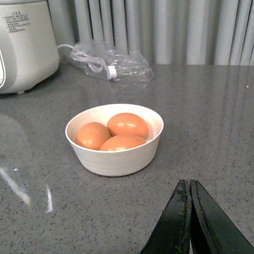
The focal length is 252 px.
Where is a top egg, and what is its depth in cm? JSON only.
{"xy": [127, 124], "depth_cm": 33.4}
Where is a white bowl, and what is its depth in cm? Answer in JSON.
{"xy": [115, 159], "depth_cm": 26.9}
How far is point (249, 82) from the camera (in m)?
0.593
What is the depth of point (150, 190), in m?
0.279
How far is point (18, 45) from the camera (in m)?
0.458
